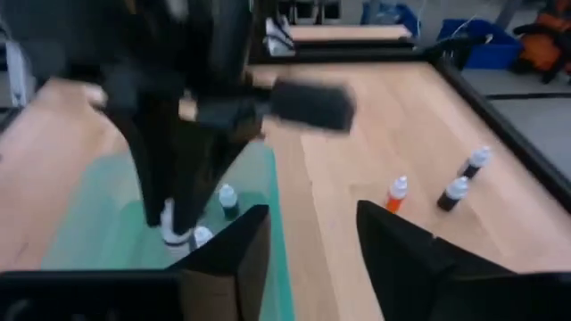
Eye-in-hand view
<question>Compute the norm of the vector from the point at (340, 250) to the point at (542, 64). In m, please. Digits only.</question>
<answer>2.797</answer>
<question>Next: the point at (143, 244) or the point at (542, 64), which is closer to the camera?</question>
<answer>point at (143, 244)</answer>
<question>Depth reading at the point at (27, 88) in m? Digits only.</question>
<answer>0.456</answer>
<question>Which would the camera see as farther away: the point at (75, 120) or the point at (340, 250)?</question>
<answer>point at (75, 120)</answer>
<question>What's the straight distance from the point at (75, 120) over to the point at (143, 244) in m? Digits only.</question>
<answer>0.263</answer>
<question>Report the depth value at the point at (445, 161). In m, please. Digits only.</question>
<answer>0.396</answer>
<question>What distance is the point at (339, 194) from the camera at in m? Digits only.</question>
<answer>0.352</answer>
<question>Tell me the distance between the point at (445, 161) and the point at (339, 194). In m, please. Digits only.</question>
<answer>0.166</answer>
